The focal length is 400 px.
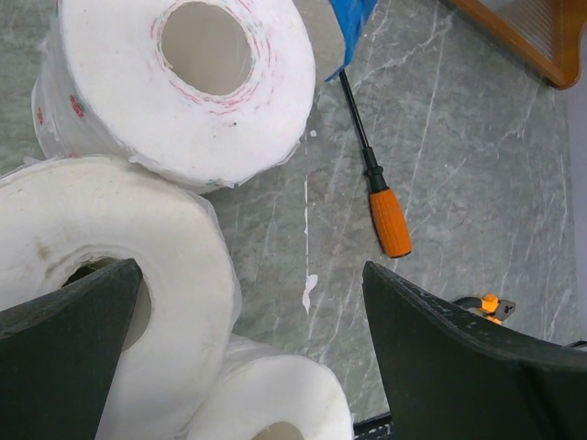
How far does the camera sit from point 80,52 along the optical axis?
12.5 centimetres

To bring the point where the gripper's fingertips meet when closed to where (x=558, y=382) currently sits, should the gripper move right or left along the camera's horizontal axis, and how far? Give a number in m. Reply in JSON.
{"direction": "right", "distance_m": 0.052}

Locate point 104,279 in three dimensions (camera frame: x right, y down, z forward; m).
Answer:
(-0.058, 0.018, 0.116)

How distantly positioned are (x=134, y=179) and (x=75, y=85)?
0.123ft

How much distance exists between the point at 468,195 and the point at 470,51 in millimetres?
189

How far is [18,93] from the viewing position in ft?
0.683

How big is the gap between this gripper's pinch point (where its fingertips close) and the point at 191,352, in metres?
0.044

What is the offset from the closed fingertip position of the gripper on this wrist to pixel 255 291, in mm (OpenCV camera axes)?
(-12, 35, 149)

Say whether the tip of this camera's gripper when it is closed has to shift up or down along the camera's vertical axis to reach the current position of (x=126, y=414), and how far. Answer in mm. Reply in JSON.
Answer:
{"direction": "down", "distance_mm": 53}

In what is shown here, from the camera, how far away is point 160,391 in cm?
14.8

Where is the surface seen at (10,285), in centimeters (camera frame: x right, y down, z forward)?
(-9.1, 2.1, 12.0)

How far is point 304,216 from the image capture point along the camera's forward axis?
33.3cm

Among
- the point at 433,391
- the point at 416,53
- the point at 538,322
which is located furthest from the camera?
the point at 538,322

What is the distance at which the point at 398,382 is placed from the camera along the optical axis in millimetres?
113

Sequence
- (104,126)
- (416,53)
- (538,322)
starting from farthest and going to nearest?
(538,322) → (416,53) → (104,126)

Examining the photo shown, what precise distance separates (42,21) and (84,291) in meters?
0.197

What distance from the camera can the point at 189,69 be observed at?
0.155m

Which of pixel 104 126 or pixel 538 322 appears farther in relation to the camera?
pixel 538 322

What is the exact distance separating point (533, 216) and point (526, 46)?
0.242 metres

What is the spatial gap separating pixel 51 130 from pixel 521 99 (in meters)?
0.637

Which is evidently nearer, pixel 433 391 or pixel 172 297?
pixel 433 391

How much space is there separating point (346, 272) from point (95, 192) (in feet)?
0.844

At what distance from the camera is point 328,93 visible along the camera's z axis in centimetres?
35.9

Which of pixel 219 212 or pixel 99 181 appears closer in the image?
pixel 99 181

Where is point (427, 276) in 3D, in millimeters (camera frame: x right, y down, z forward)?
(143, 60, 434)

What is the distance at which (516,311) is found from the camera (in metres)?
0.558

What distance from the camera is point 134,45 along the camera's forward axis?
0.136 m
